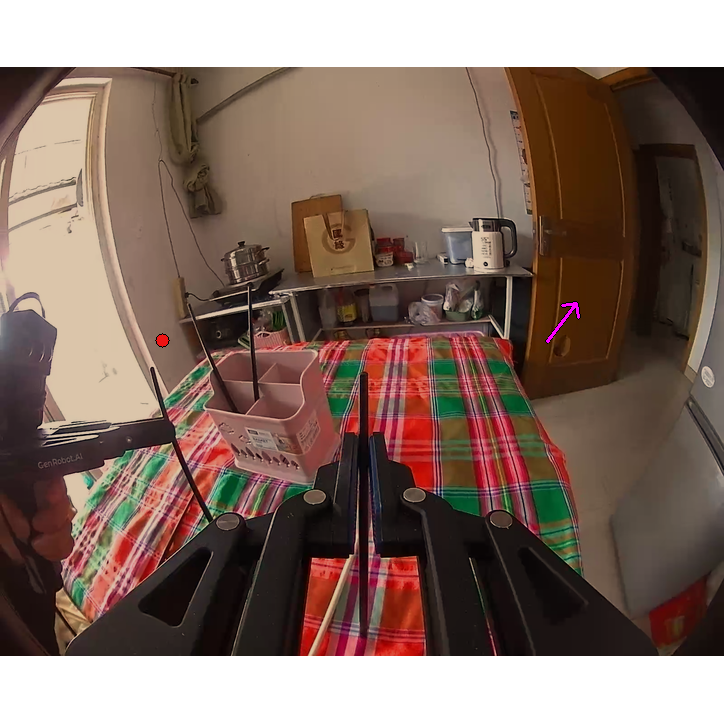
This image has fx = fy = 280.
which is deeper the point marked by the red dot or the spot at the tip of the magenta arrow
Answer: point marked by the red dot
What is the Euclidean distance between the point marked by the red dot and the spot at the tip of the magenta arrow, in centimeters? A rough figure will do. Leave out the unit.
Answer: 220
